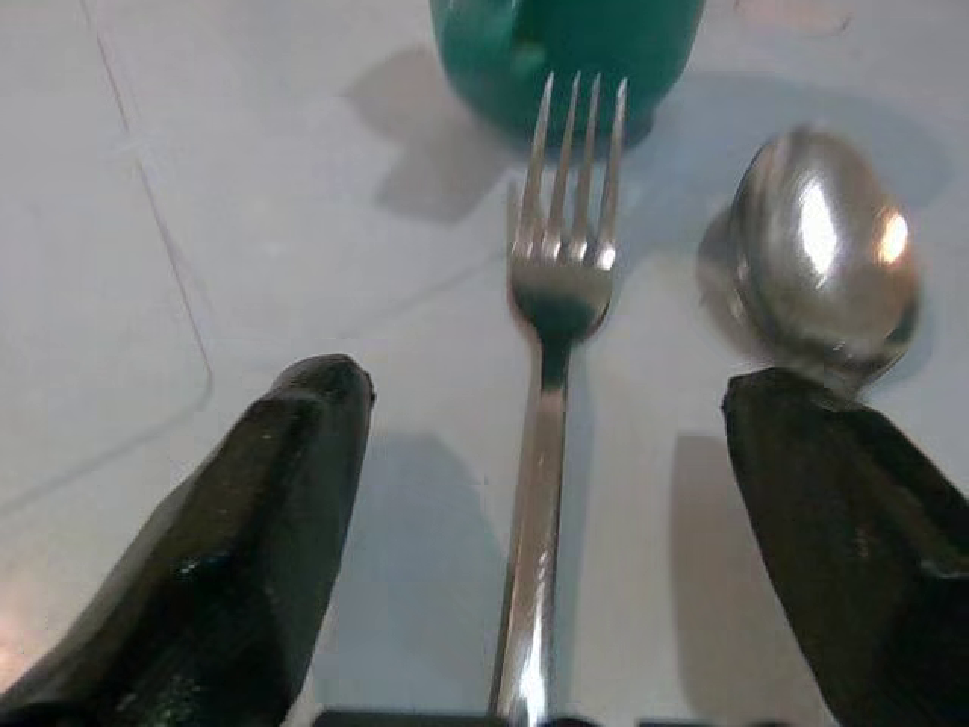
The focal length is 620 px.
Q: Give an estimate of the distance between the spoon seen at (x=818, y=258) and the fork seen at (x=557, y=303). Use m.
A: Roughly 0.054 m.
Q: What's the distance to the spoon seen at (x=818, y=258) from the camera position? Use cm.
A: Roughly 12.5 cm.
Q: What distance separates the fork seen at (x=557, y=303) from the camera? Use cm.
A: Roughly 13.6 cm.
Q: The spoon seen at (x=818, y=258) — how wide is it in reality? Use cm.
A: About 3.8 cm across.
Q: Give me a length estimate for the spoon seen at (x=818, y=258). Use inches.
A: About 2.1 in, I think.
